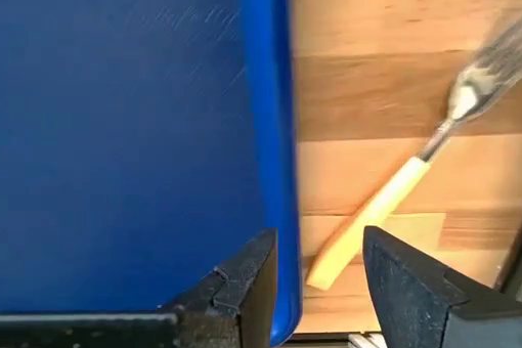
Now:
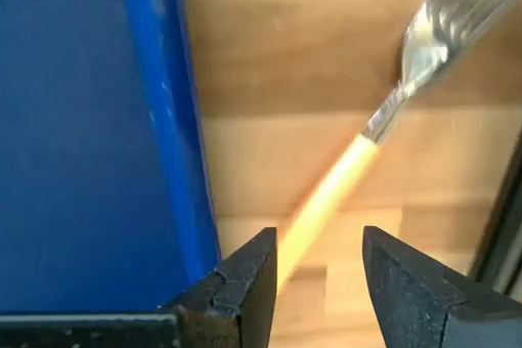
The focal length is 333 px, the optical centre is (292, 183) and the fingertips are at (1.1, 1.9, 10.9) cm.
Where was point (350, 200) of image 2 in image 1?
[400, 206]
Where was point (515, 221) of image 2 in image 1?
out of view
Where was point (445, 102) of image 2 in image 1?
[487, 131]
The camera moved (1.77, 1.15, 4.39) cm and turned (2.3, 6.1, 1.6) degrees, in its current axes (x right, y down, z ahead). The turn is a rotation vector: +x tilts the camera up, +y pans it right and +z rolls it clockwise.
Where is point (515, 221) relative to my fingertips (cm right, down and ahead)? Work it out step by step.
Same point in image 1: out of view, so can't triangulate
Depth ≈ 16.8 cm
Right of the camera ≈ 11.4 cm
Down from the camera ≈ 2.0 cm
Offset = (right, down, depth) − fingertips = (11.4, 2.0, 16.8) − (1.1, 1.9, 10.9) = (10.3, 0.1, 5.9) cm
Between the fingers? no
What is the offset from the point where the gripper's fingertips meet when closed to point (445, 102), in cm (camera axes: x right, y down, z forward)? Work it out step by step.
Same point in image 1: (487, 131)
Lens distortion: small
With the camera's turn undone = (487, 131) rotated by (-2.3, -6.1, -1.6) degrees = (440, 142)
Shift in y = 142 − 102 = 40 px
Pixels from centre = 142 − 183 = -41 px
Depth = (focal length × move down − pixels from centre × move ahead) ÷ shift = (333 × 1.15 − (-41) × 4.39) ÷ 40 = (382.95 − (-179.99)) ÷ 40 = 562.94 ÷ 40 = 14.1 cm
Right of the camera = (x − centre x) × depth ÷ focal length = (445 − 292) × 14.1 ÷ 333 = 6.5 cm
Down from the camera = (y − centre y) × depth ÷ focal length = (102 − 183) × 14.1 ÷ 333 = -3.4 cm
Offset = (right, down, depth) − fingertips = (6.5, -3.4, 14.1) − (1.1, 1.9, 10.9) = (5.4, -5.3, 3.2) cm
Between the fingers? no
